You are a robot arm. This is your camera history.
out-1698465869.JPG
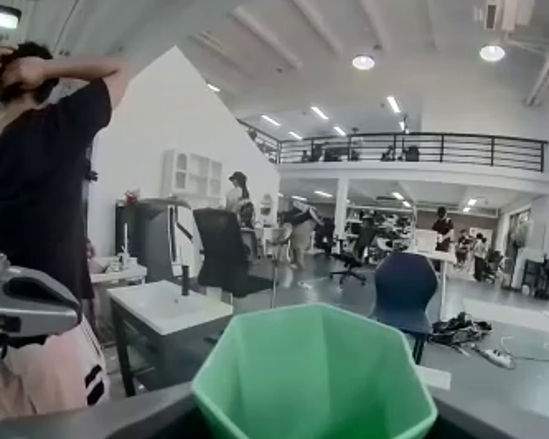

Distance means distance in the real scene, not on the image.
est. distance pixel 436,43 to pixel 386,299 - 23.3 feet
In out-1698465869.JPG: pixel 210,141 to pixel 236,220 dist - 10.8 feet
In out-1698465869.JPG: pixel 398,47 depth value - 18.6 feet
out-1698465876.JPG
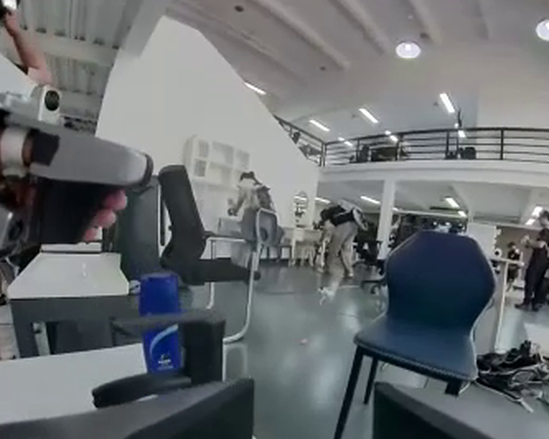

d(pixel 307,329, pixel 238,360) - 2.4 feet
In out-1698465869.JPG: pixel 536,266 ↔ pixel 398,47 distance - 21.1 feet
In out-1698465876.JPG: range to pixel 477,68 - 14.9 feet
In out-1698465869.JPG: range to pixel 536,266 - 11.2 feet
